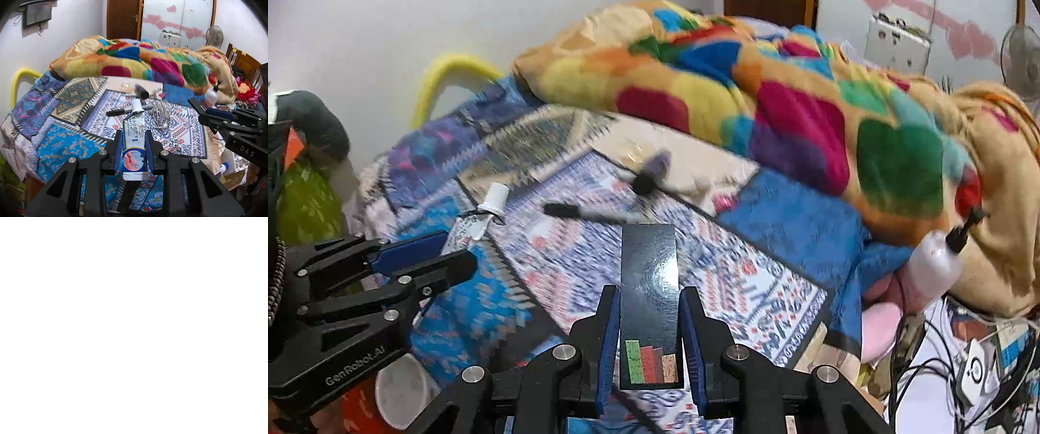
1. Quick one: point (x=165, y=85) or the small brush seen at (x=142, y=92), which is farther out from the camera?
point (x=165, y=85)
2. the depth at the white ointment tube seen at (x=134, y=142)?
4.4 inches
3. Work out which of point (x=89, y=92) and the patterned bedspread seen at (x=59, y=147) is closer to the camera.
the patterned bedspread seen at (x=59, y=147)
4. How do point (x=176, y=42) and the black marker seen at (x=124, y=112) compare, which is closer to the camera?
the black marker seen at (x=124, y=112)
